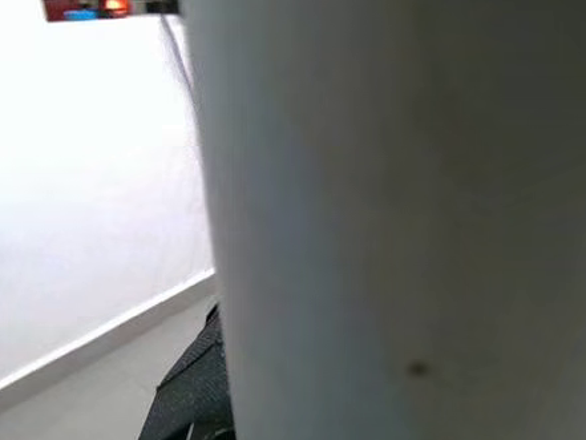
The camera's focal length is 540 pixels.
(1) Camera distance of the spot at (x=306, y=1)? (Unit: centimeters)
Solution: Approximately 3.7 centimeters.
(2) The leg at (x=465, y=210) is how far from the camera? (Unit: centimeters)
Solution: The leg at (x=465, y=210) sits about 4.0 centimeters away.
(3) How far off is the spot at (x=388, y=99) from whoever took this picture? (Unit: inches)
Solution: That's 1.5 inches.
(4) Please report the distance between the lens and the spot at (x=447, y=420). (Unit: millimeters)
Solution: It's roughly 50 millimeters from the lens.
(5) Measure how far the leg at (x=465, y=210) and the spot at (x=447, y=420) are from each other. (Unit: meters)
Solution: Straight line: 0.022 meters.
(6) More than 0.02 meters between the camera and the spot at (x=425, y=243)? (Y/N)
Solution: Y.
